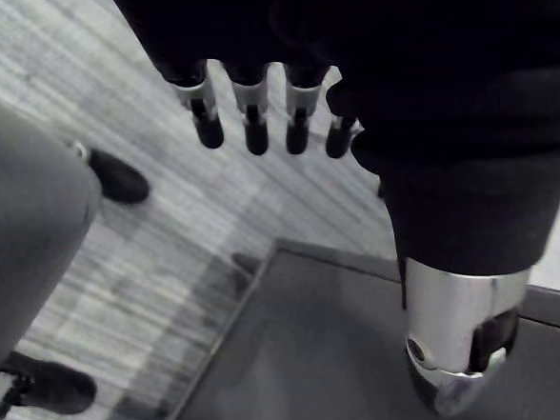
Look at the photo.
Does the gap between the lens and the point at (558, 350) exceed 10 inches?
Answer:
nope
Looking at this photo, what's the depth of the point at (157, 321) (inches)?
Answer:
Measured from the camera, the point at (157, 321) is 22.7 inches away.
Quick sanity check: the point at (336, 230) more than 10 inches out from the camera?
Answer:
yep
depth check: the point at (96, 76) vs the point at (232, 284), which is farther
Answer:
As for the point at (96, 76) and the point at (232, 284), the farther away is the point at (232, 284).
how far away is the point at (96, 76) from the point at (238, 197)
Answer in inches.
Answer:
Taking depth into account, the point at (238, 197) and the point at (96, 76) are 13.5 inches apart.
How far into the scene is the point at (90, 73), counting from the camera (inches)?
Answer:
The distance from the camera to the point at (90, 73) is 20.6 inches.
